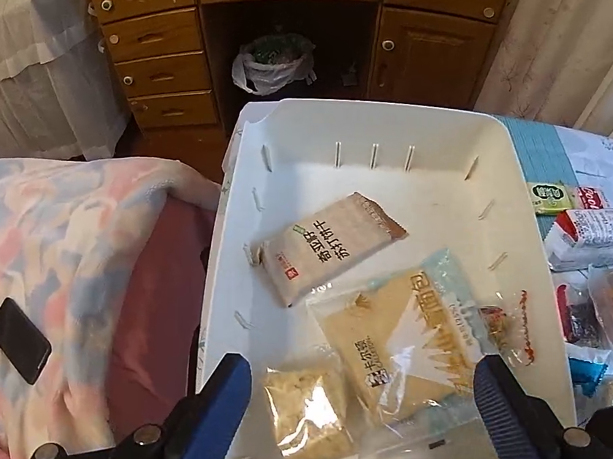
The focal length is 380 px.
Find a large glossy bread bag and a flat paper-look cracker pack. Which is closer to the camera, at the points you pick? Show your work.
Large glossy bread bag: at (410, 339), depth ≈ 26.9 cm
Flat paper-look cracker pack: at (327, 247), depth ≈ 32.0 cm
Compare the depths: 26.9 < 32.0
Closer: large glossy bread bag
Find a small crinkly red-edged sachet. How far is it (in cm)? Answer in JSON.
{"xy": [505, 324], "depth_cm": 27.8}
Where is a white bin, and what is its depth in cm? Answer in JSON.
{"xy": [536, 241], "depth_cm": 26.4}
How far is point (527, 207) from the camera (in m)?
0.277
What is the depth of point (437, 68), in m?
0.958
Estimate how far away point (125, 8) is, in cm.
69.2
